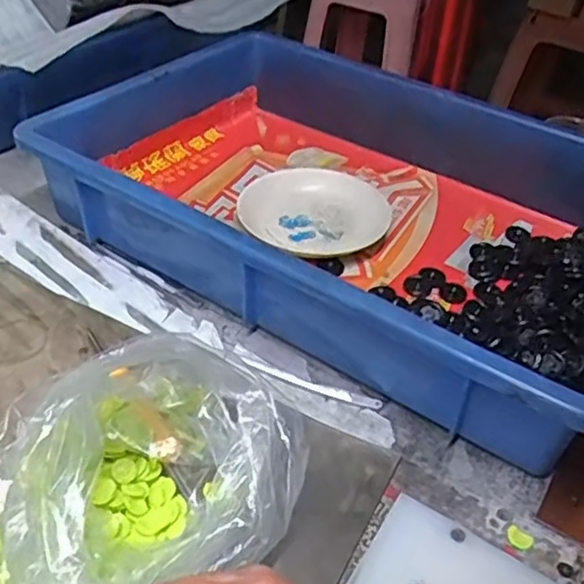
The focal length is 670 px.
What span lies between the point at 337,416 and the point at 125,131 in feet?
0.997

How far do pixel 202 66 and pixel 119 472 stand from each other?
0.377 metres

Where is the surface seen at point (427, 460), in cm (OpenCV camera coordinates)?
(7.6, 9.5, 37.5)

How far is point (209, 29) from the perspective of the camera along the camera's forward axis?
0.614 m

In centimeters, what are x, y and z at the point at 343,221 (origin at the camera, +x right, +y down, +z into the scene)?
(4.1, -5.6, 52.8)

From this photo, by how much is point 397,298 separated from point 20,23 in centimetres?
40.3

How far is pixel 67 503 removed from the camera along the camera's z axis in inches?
10.85

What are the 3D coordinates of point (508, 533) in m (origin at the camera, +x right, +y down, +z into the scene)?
(0.111, 0.124, 0.341)

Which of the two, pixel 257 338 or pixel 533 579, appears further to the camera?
pixel 257 338

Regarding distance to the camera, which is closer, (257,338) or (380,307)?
(380,307)

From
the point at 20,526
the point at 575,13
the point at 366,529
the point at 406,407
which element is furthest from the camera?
the point at 575,13

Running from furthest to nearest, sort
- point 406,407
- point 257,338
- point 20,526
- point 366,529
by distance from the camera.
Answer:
point 257,338, point 406,407, point 366,529, point 20,526

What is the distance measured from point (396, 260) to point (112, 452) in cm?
26.0

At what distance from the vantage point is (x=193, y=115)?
60.8 centimetres

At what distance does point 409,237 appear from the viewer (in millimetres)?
521

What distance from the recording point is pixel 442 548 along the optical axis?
32.7 cm

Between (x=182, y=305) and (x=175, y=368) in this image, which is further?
(x=182, y=305)

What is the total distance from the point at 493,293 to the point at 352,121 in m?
0.255

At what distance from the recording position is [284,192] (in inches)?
20.92

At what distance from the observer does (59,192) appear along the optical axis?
50.4cm

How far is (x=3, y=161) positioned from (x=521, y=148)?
428mm

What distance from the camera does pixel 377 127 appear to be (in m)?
0.636

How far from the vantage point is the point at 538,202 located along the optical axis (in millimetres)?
583
